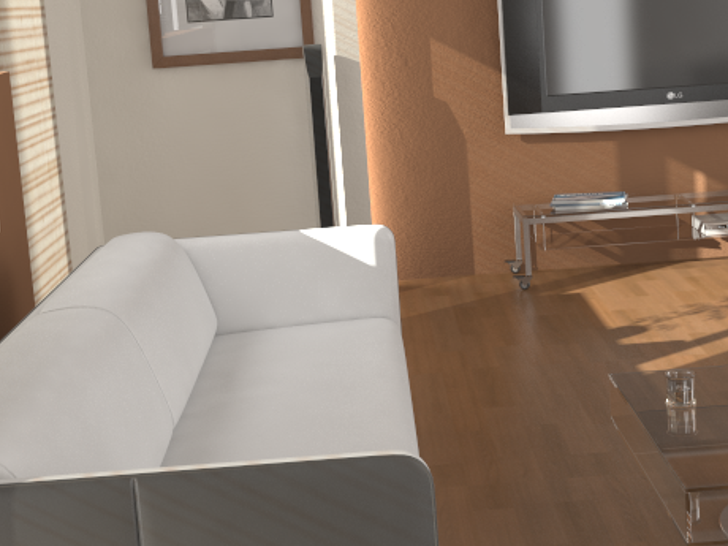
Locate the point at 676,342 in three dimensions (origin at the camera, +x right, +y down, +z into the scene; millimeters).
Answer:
(1171, 260, 5248)

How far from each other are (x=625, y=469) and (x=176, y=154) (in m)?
3.11

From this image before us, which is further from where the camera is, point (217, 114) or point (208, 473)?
point (217, 114)

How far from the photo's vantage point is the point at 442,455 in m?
4.20

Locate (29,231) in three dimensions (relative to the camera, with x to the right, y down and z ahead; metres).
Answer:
(-1.18, -0.15, 5.00)

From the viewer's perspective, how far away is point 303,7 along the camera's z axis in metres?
6.24

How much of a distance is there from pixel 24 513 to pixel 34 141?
10.3 ft

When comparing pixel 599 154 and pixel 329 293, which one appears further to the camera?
pixel 599 154

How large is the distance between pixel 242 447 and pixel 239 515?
39.8 inches

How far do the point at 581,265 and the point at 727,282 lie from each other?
80cm

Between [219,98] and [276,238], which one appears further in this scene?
[219,98]

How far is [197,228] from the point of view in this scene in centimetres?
646

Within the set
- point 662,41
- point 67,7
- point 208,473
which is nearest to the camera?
point 208,473

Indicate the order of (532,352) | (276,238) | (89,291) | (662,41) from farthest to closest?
(662,41) → (532,352) → (276,238) → (89,291)

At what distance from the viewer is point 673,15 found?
6433mm

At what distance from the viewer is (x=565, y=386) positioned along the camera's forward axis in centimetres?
479

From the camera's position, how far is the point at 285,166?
640 cm

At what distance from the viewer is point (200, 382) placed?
381cm

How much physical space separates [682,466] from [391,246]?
1.49 meters

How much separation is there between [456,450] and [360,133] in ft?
8.06

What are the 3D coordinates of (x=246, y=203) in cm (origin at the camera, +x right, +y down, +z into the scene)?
(-54, -32, 643)

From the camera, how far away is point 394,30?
6530mm

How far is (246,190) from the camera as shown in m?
6.42
